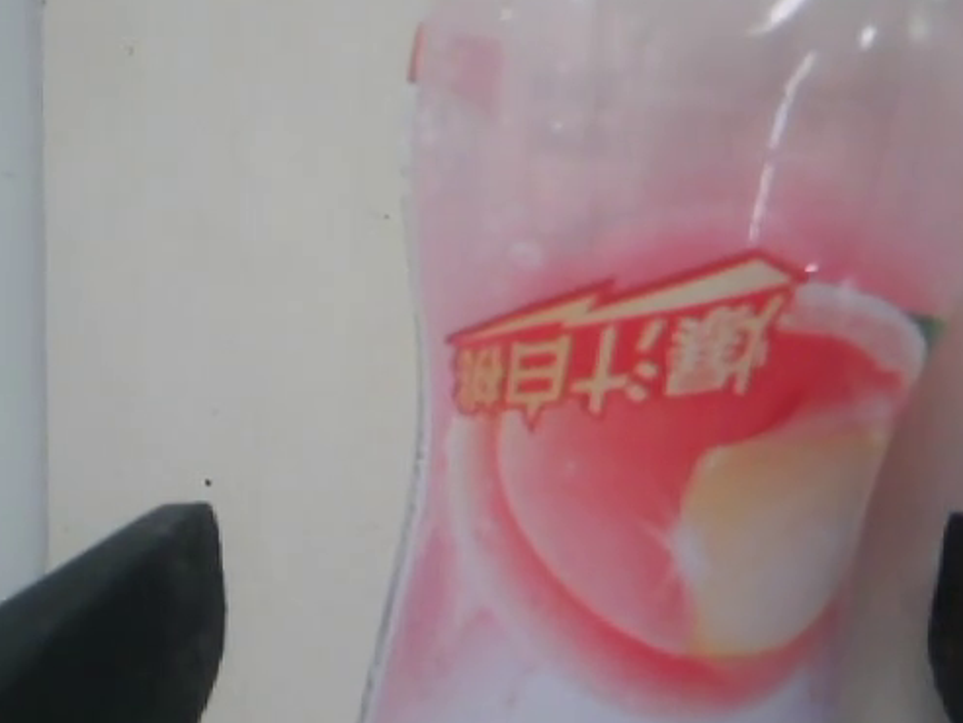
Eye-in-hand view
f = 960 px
Measure how far the bottle seen at [733, 256] is from the gripper's fingertips. I need it in cm.

5.2 cm

